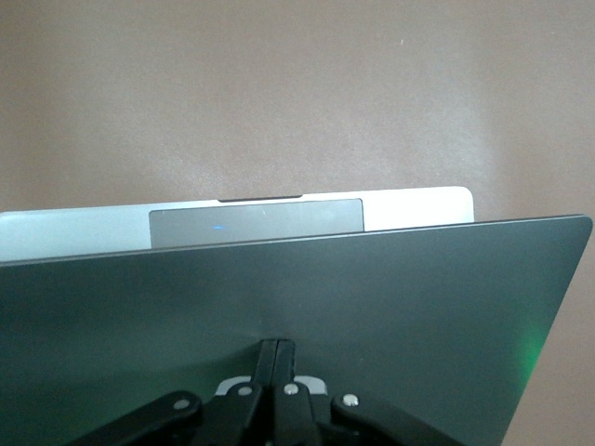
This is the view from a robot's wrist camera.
For this image, determine the depth of the trackpad at (x=256, y=224). Give it in metres. No need to be exact.
0.23 m.
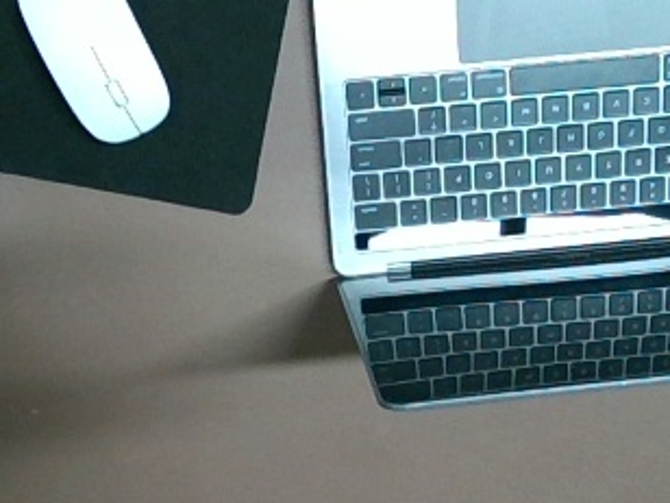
For this image, determine the depth of the laptop at (x=564, y=62). Give it in metres. No need to be exact.
0.52 m.
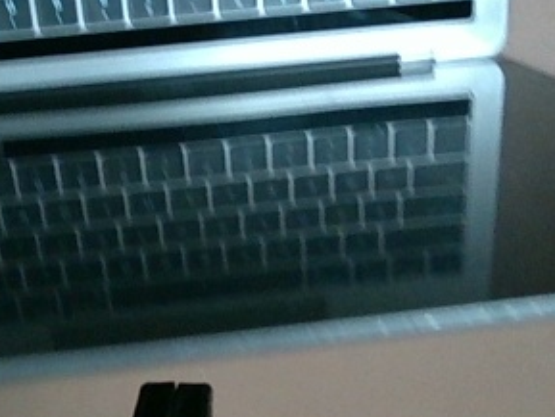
For this image, determine the depth of the point at (x=308, y=331). Give it in metres. No need to be exact.
0.15 m.
